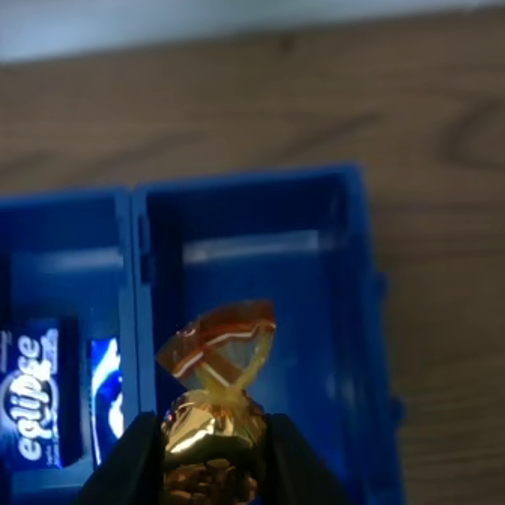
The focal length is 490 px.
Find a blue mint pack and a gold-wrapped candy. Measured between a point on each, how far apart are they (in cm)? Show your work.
Blue mint pack: at (30, 450), depth ≈ 24.8 cm
Gold-wrapped candy: at (214, 356), depth ≈ 8.2 cm
Difference across the image ≈ 12.4 cm
Depth difference = 24.8 - 8.2 = 16.6 cm
Straight-line distance = √(difference across the image² + depth difference²) = √(12.4² + 16.6²) = 20.7 cm
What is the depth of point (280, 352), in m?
0.276
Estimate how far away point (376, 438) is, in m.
0.192
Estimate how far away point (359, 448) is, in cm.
22.1
